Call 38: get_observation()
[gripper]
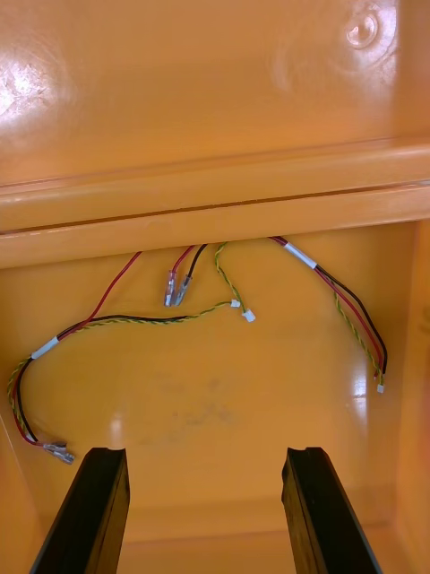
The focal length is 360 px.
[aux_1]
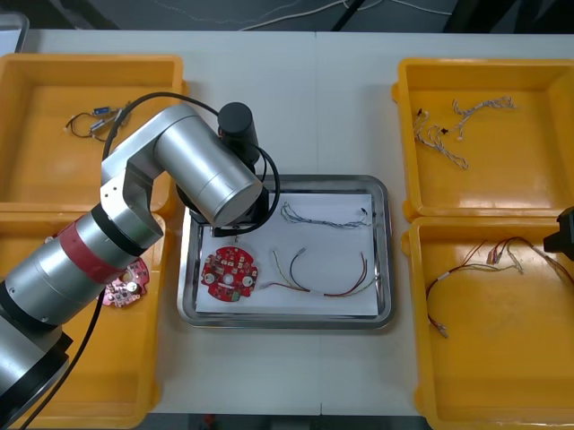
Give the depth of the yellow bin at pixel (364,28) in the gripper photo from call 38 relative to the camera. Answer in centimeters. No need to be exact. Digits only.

18

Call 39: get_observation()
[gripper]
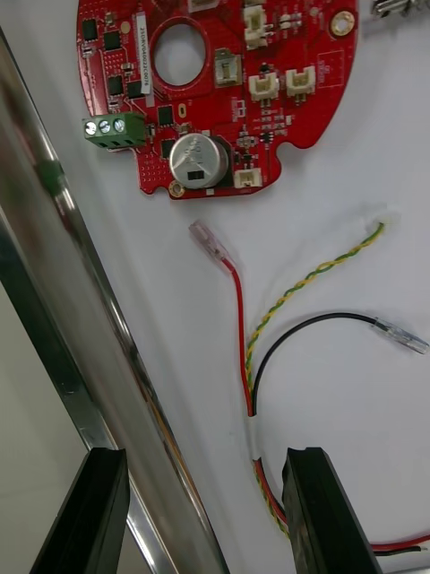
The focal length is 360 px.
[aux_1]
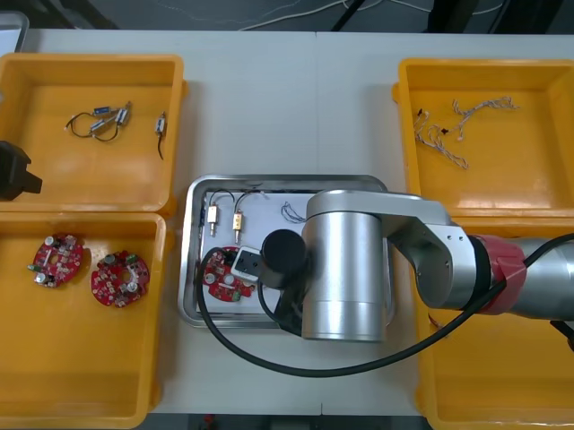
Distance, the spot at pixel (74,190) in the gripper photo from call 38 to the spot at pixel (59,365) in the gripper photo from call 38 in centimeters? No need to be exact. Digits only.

15

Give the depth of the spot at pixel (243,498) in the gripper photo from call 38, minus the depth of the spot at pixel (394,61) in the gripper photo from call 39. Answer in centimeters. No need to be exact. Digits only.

18

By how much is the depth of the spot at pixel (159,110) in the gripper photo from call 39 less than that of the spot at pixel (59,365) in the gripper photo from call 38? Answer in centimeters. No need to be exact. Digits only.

13

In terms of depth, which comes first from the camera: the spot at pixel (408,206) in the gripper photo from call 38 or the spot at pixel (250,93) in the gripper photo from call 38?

spot at pixel (408,206) in the gripper photo from call 38

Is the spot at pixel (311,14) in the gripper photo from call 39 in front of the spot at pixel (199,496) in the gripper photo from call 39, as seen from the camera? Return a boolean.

true

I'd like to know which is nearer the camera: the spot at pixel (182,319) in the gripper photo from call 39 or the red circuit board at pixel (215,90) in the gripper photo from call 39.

red circuit board at pixel (215,90) in the gripper photo from call 39

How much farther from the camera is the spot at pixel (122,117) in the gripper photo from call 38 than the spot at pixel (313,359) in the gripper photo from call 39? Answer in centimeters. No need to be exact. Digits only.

5

